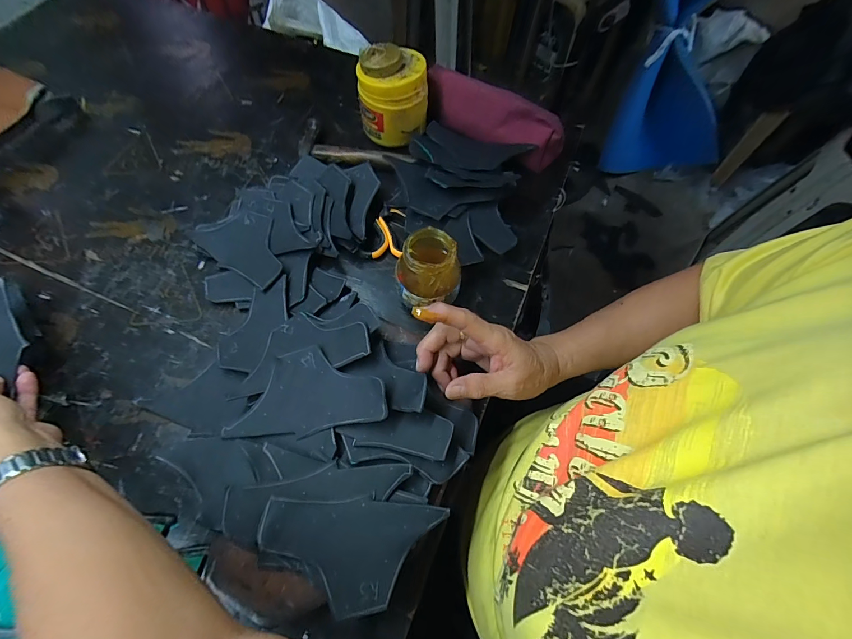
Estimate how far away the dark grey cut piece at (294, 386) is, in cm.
34.6
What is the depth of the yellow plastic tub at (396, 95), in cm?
51.6
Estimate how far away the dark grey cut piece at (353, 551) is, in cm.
29.2
